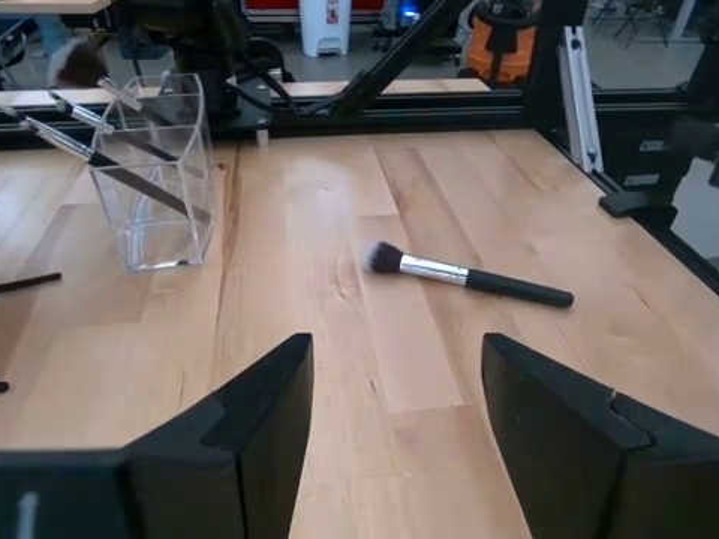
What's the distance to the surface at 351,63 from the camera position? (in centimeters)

332 centimetres

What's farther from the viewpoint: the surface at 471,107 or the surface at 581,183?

the surface at 471,107

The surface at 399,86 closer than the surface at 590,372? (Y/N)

N

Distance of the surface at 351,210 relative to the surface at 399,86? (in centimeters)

30 centimetres

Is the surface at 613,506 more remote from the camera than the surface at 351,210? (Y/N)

N

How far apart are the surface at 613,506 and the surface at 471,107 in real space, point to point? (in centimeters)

55 centimetres

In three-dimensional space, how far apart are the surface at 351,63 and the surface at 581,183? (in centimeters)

316 centimetres

